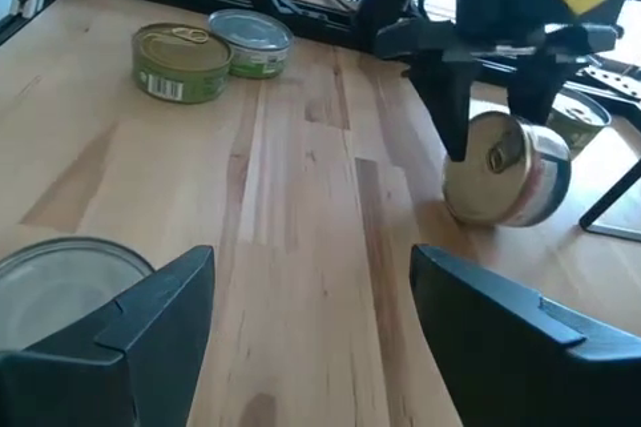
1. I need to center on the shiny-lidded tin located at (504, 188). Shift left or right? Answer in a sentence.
The shiny-lidded tin located at (504, 188) is positioned to the gripper's right.
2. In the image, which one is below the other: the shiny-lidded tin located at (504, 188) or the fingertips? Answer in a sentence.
The fingertips appear below the shiny-lidded tin located at (504, 188) in the image.
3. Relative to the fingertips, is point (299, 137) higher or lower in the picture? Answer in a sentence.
In the picture, point (299, 137) appears higher than the fingertips.
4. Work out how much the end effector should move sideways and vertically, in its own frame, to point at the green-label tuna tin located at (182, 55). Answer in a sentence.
To center the green-label tuna tin located at (182, 55) on the tool axis, the gripper moves 0.093 meters to the left and 0.033 meters up.
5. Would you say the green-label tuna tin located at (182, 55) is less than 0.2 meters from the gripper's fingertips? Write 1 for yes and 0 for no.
0
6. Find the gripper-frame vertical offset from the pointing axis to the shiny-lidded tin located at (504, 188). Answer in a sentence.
For the arm to point straight at the shiny-lidded tin located at (504, 188), its up/down shift in the tool frame is 0.048 meters down.
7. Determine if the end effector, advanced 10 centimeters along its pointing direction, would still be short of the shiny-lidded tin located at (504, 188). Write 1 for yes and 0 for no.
1
